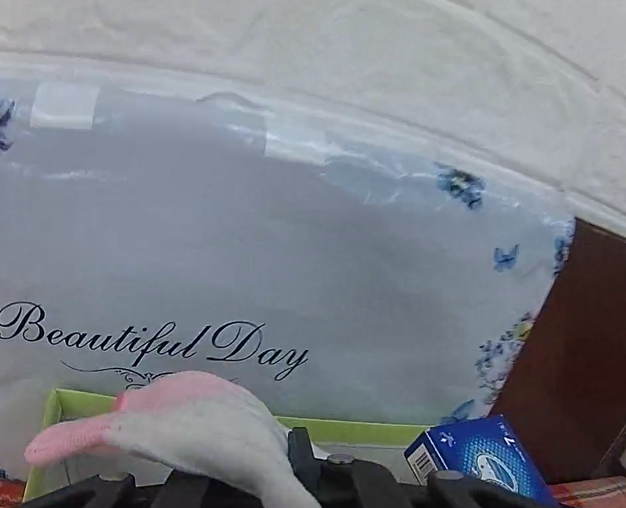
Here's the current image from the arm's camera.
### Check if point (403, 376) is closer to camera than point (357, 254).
no

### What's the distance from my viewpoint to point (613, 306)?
around 32.3 centimetres

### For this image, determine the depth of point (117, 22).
around 19.9 centimetres

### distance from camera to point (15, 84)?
around 18.6 centimetres

